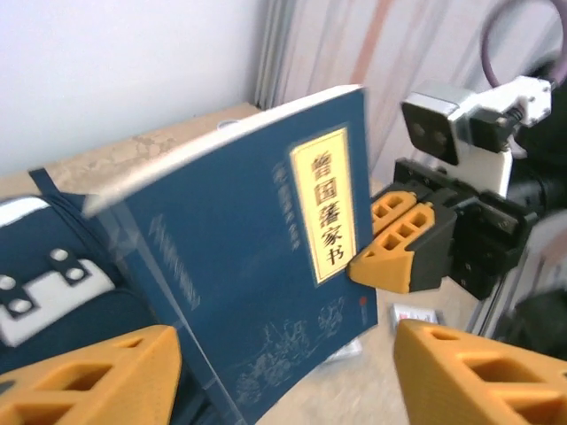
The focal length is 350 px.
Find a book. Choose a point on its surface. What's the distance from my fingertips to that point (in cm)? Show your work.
Where the fingertips would meet: pixel (282, 336), depth ~ 9.4 cm
Book: pixel (236, 232), depth ~ 15.9 cm
Ahead = object depth - fingertip depth = 15.9 - 9.4 = 6.5 cm
Right of the fingertips ~ -2.0 cm
Down from the fingertips ~ -2.4 cm
Total distance = sqrt(ahead**2 + right**2 + down**2) = sqrt(6.5**2 + (-2.0)**2 + (-2.4)**2) = 7.2 cm
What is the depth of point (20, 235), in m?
0.416
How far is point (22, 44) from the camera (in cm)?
54.0
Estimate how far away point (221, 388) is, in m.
0.191
